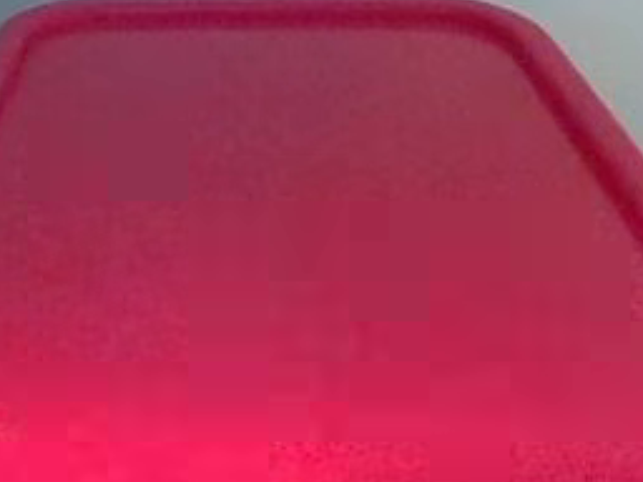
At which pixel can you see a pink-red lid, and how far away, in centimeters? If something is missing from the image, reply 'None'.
(350, 387), 6 centimeters

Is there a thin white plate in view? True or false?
False

